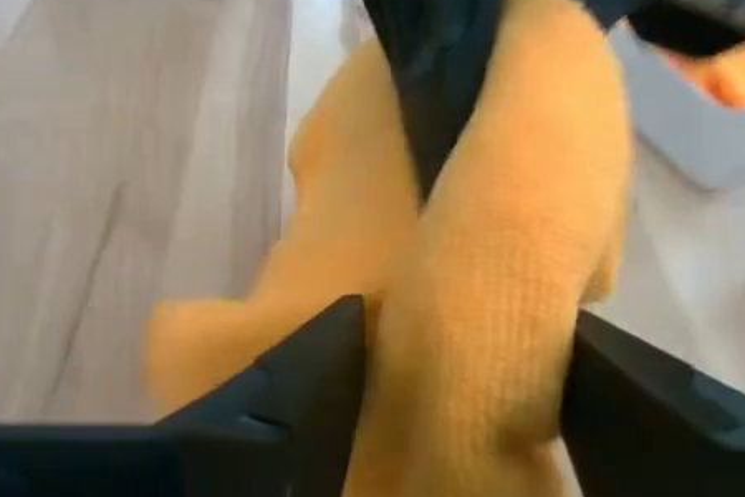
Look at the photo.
delta to the orange microfiber towel at (475,267) (gripper frame) = 1 millimetre to the right, 18 millimetres up and 17 millimetres back
